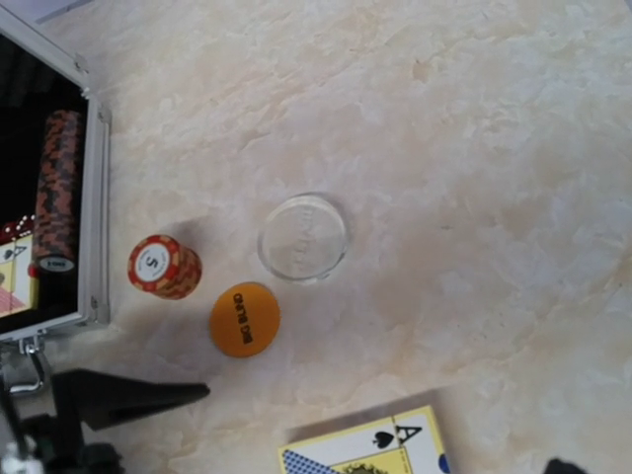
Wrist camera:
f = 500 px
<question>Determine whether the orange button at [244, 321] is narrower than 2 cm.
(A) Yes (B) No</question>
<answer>(B)</answer>
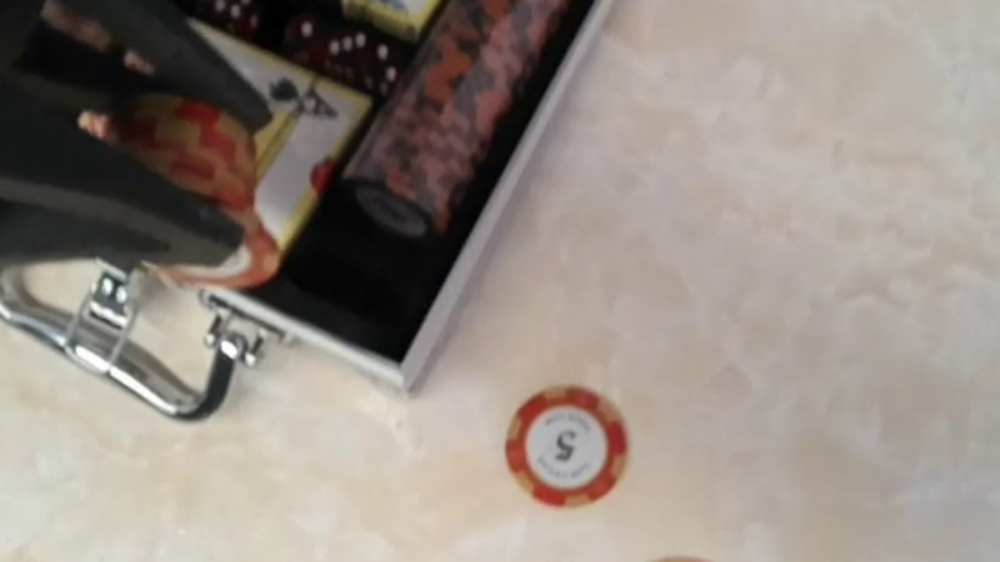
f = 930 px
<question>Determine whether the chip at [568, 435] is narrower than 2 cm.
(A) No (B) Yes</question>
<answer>(A)</answer>
